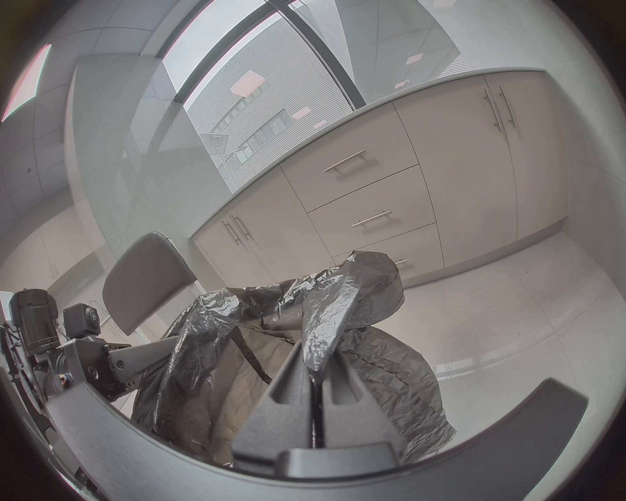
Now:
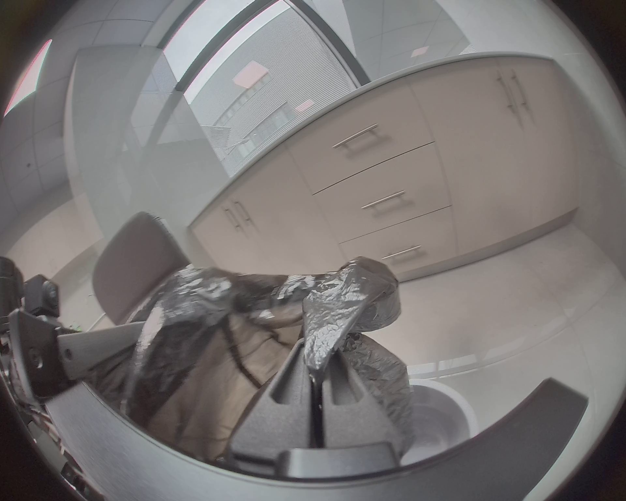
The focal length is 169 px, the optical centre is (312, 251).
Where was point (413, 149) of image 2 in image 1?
[399, 171]
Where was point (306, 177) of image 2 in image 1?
[300, 197]
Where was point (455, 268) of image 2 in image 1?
[442, 278]
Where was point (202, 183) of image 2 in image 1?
[202, 195]
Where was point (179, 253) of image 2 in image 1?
[186, 270]
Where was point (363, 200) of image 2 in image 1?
[353, 218]
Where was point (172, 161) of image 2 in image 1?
[173, 174]
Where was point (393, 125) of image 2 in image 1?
[381, 149]
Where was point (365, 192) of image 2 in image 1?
[354, 212]
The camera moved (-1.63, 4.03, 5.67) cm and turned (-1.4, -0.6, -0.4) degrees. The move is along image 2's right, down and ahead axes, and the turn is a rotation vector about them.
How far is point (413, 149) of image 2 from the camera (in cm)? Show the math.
Match in image 1: (399, 171)
Lens distortion: too large to triangulate
Depth by eye ≈ 42.8 cm
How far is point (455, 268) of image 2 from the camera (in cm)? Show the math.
Match in image 1: (442, 278)
Lens distortion: too large to triangulate
Depth by eye ≈ 63.5 cm
